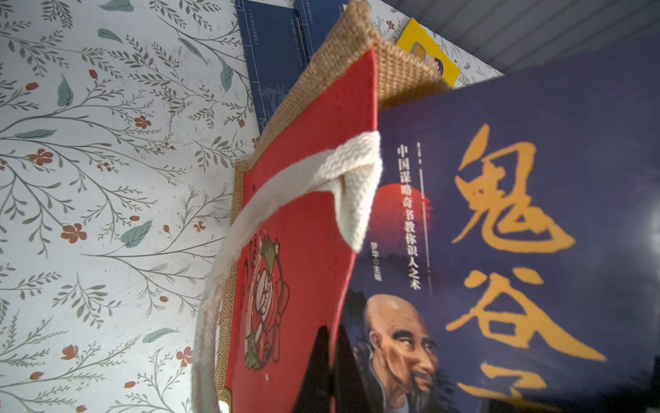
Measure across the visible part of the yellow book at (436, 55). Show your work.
Actual size ~ 14.9 cm
Edge pixels: (403, 30), (459, 72)
Size in pixels = sqrt((459 - 403)**2 + (72 - 30)**2) = 70 px
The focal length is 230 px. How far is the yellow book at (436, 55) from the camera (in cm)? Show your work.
Distance from the camera = focal length * actual size / size in pixels = 230 * 14.9 / 70 = 49.0 cm
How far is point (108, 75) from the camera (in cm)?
25.7
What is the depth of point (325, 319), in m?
0.092
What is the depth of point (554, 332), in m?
0.069
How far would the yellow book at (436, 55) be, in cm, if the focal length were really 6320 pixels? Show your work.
Distance from the camera = focal length * actual size / size in pixels = 6320 * 14.9 / 70 = 1345.3 cm
